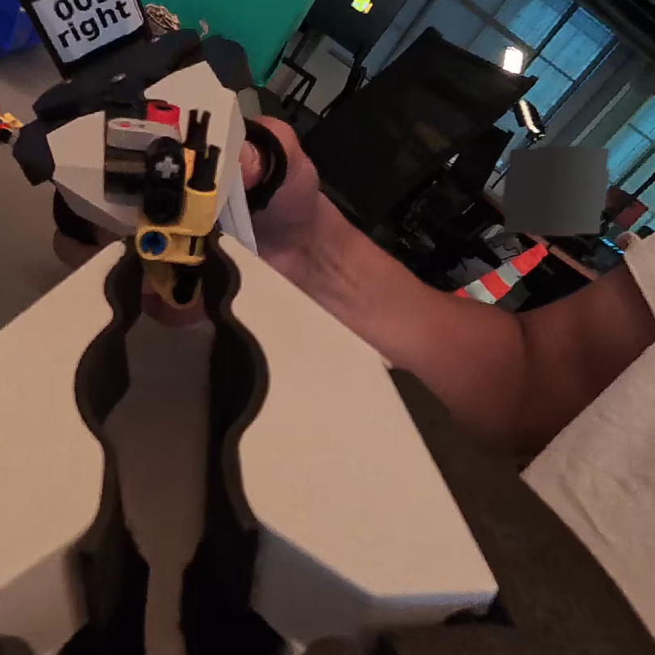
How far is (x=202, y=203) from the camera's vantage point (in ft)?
0.416

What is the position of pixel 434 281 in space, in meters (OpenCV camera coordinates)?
(0.591, -0.302, 4.277)

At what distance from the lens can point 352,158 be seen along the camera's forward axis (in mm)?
1411

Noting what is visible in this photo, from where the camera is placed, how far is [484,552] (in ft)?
0.249

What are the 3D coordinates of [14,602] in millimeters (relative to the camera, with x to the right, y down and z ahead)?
(-31, 27, 60)

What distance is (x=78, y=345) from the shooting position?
0.093 metres

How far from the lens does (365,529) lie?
75 millimetres

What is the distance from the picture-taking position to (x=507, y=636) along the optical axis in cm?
6.9

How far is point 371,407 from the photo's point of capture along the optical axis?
9.2 cm

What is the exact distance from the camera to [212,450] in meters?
0.291

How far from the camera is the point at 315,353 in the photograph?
3.97 inches
